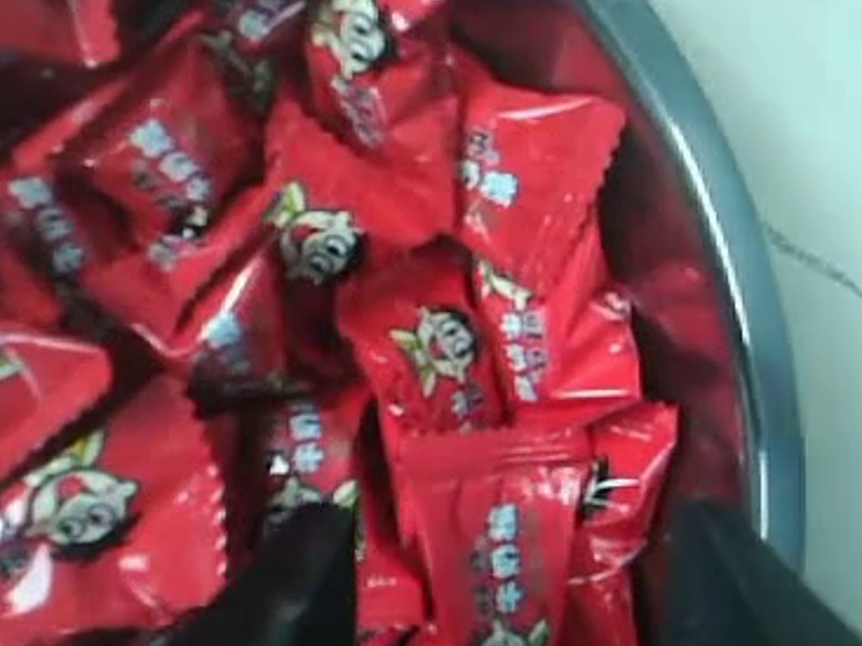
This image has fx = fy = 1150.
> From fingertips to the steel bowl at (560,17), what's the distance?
0.073 m
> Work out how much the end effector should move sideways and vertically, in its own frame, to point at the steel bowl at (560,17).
0.006 m right, then 0.050 m up
